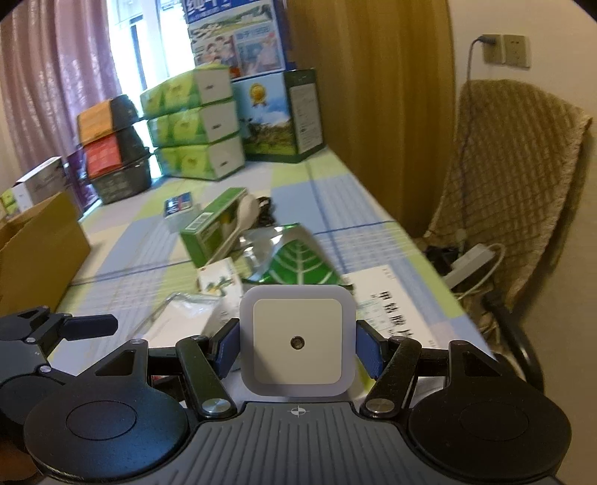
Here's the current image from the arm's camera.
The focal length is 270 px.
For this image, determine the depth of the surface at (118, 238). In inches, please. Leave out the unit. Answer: 17.4
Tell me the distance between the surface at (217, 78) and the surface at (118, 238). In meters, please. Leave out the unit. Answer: 0.372
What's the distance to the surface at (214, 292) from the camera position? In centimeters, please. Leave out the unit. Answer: 25.6
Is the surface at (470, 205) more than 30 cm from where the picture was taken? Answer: yes
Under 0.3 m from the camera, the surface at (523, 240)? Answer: no
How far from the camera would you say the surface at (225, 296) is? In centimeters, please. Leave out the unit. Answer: 25.0
